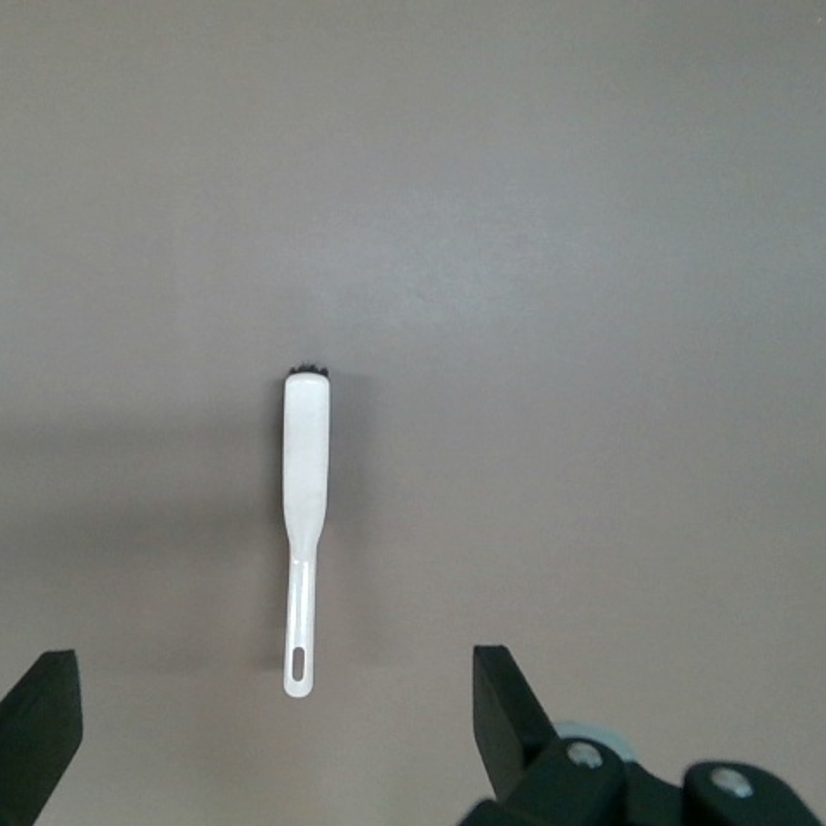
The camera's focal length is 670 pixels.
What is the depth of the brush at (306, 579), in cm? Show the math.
True span ≈ 28.3 cm
Opposite edges: (306, 369), (306, 696)
Span in pixels = 696 − 369 = 327 px
Distance from the camera = focal length × true span ÷ span in pixels = 670 × 28.3 ÷ 327 = 58.0 cm
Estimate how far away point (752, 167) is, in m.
0.582
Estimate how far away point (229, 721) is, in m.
0.654
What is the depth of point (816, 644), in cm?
63.5
